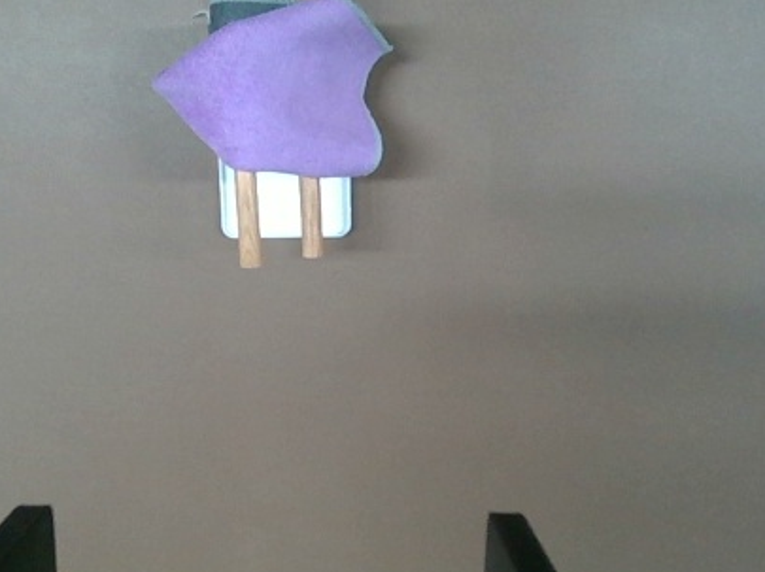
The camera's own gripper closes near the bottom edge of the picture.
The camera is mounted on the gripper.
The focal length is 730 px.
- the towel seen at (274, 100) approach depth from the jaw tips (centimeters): 30
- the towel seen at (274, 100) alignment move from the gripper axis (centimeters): left 2, up 14
